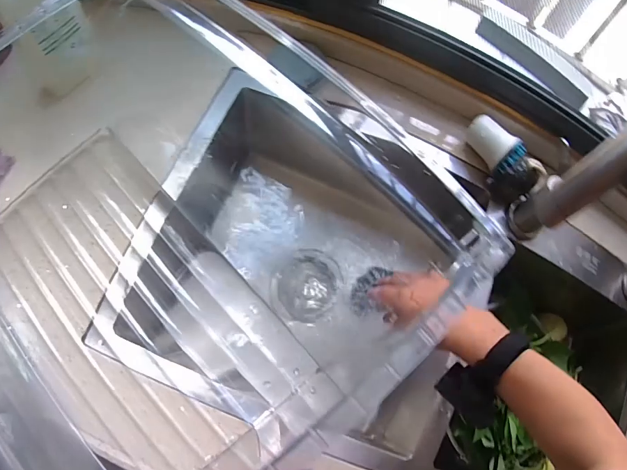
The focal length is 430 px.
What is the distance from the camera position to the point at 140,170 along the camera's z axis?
487 millimetres

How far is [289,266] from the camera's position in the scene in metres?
0.619

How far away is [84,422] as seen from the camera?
0.375 meters

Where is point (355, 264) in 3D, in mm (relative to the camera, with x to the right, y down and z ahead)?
(62, 42, 629)

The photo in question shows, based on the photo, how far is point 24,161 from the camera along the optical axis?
47.0 centimetres

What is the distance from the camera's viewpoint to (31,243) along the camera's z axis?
434 millimetres

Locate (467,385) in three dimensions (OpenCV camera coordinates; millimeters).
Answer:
(154, 140, 380)

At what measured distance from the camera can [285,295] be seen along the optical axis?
1.955 feet

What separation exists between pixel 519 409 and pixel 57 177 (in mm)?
579

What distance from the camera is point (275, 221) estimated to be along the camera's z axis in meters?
0.654

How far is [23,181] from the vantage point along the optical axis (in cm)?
45.9

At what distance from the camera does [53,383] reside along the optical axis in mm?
384

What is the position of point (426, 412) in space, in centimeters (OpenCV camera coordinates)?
(14.4, 21.0, 47.5)
